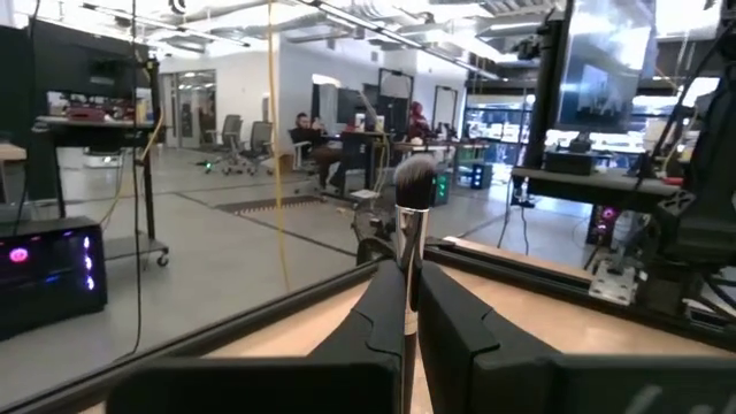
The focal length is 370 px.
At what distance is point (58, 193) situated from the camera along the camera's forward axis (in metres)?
2.38

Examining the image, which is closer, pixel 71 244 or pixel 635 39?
pixel 635 39

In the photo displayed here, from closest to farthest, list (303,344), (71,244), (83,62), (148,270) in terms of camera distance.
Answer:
1. (303,344)
2. (71,244)
3. (83,62)
4. (148,270)

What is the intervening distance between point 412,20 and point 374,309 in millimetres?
5695

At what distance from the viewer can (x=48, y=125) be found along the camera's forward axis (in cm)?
206.3

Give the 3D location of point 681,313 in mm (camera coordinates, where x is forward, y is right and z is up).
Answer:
(490, 413, -135)

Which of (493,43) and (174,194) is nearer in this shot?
(174,194)

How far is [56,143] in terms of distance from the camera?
7.054ft

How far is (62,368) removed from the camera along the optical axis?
153.5 cm

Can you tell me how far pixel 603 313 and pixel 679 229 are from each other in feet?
0.49

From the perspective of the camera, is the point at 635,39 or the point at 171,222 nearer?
the point at 635,39

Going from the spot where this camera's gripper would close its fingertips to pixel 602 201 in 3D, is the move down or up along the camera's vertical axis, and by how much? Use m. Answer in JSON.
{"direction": "up", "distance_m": 0.043}

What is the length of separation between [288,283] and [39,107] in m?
1.70

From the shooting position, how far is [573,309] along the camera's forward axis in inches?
20.90

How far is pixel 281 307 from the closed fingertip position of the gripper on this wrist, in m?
0.39

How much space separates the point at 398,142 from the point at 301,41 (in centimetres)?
197.9

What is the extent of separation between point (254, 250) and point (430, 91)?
368.5 centimetres

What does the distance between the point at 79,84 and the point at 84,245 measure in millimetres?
920

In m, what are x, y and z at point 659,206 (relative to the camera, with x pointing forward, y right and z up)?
(0.477, 0.373, 0.007)

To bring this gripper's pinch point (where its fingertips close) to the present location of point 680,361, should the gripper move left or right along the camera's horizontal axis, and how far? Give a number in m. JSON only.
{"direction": "right", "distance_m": 0.019}

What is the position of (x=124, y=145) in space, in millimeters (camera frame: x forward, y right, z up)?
(2390, -1593, 428)

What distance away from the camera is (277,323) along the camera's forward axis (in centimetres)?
45.1

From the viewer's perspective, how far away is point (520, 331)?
6.5 centimetres

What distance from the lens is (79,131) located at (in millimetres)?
2217

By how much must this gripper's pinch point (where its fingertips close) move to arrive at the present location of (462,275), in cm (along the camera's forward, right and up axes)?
(52.2, 14.5, -8.9)

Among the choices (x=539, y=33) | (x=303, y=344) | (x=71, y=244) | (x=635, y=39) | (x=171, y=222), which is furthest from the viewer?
(x=171, y=222)

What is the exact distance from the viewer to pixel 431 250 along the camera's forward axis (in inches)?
27.52
